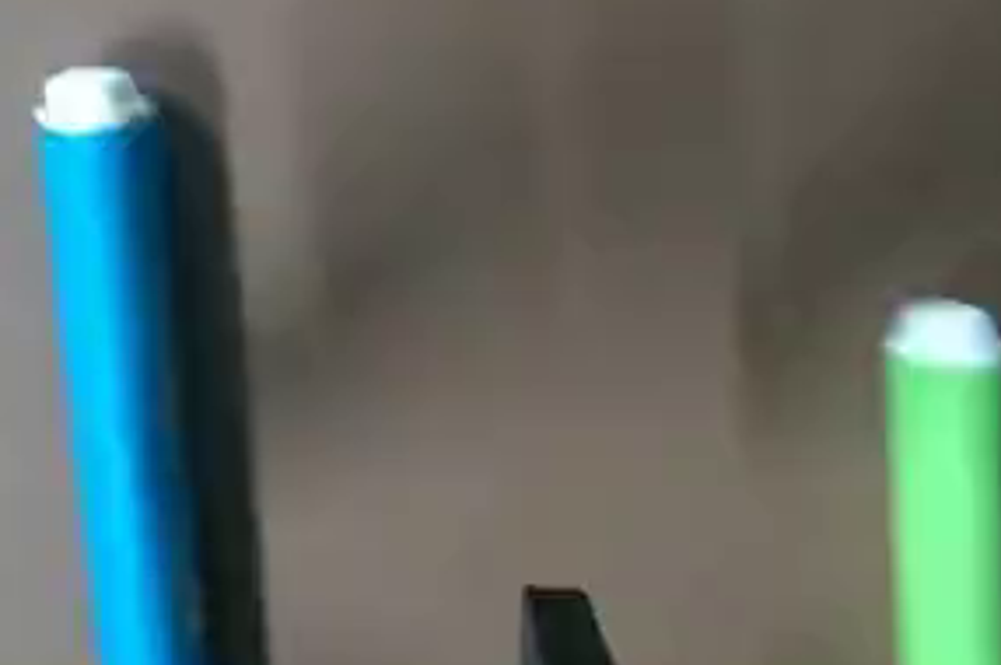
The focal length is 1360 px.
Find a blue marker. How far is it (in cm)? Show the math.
Position in the image: (124, 428)
Edges: (81, 534), (189, 524)
Apparent size = √((189 − 81)² + (534 − 524)²) = 108 px
True size ≈ 1.5 cm
Distance from the camera = focal length × true size / apparent size = 1360 × 1.5 / 108 = 18.9 cm
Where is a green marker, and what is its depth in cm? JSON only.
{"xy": [953, 572], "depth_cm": 19.1}
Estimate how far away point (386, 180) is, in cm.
18.7
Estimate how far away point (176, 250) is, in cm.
18.7
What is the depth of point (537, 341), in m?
0.191
